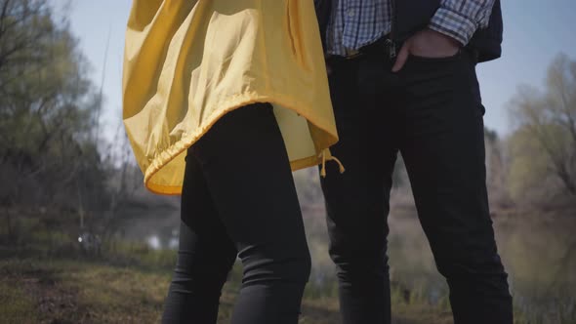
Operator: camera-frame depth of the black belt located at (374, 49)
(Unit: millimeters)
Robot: 1666 mm
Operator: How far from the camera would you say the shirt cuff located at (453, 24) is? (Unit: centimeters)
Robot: 153.1 cm
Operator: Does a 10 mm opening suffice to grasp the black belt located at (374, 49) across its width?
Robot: No
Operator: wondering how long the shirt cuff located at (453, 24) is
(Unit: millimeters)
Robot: 102 mm
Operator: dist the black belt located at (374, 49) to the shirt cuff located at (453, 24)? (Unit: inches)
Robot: 8.6 in
